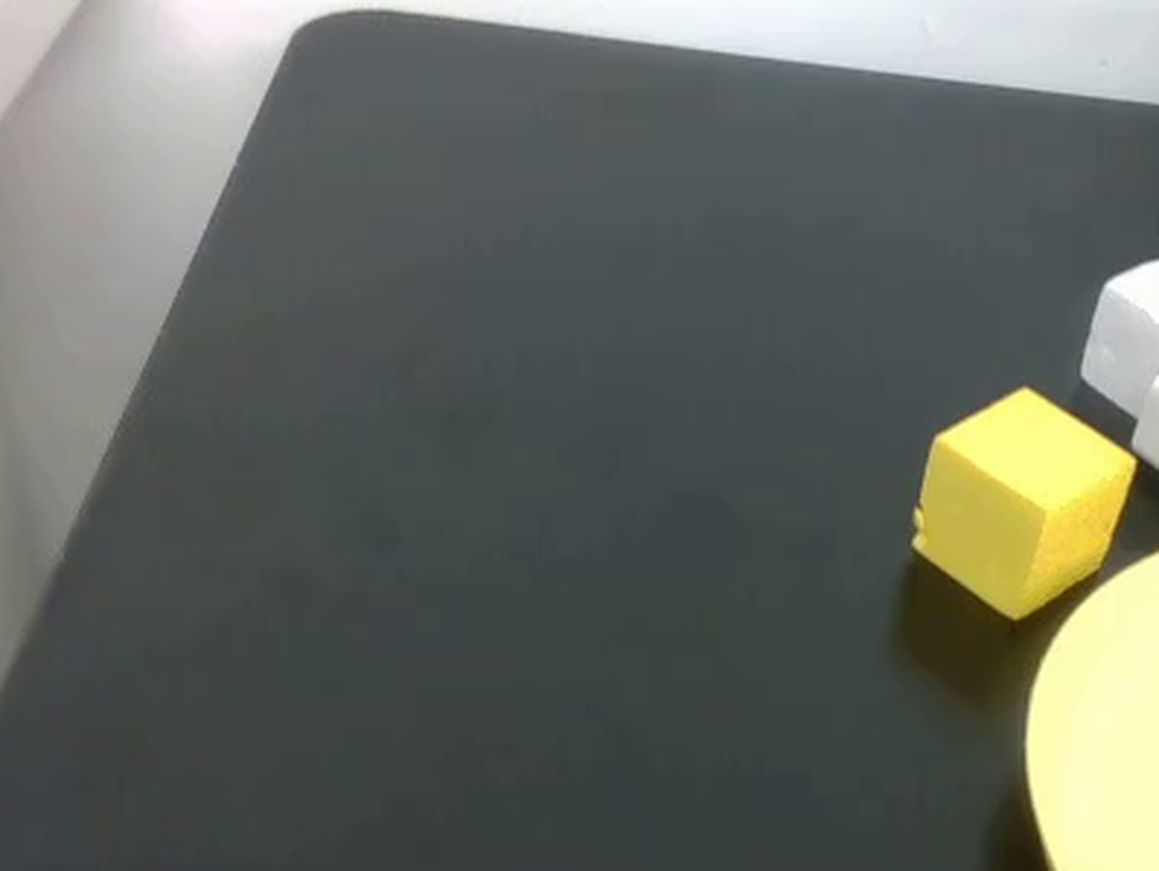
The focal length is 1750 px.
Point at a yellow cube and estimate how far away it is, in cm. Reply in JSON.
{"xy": [1026, 487], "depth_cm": 41.7}
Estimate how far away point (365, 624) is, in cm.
40.1
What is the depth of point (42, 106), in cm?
69.0
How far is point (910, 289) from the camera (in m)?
0.55
